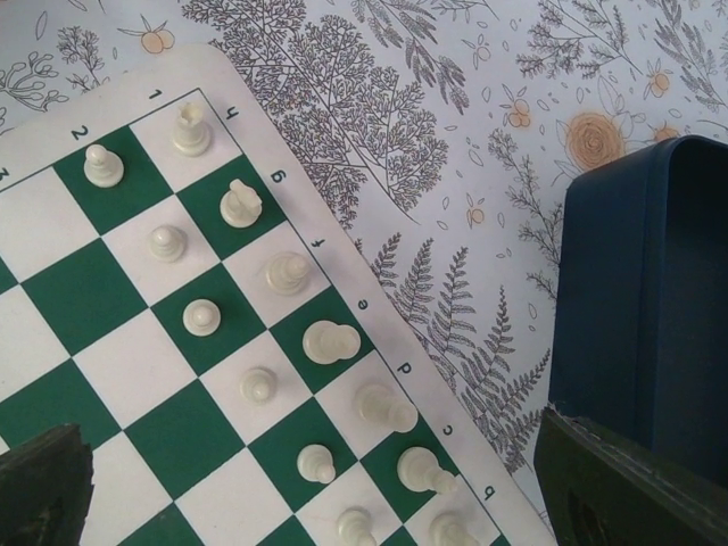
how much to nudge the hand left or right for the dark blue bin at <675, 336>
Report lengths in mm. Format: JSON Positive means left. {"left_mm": -203}
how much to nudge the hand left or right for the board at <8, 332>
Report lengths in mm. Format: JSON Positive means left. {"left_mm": 128}
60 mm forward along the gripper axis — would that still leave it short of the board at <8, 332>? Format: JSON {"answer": true}
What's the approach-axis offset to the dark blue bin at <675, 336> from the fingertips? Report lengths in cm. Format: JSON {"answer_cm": 17.2}
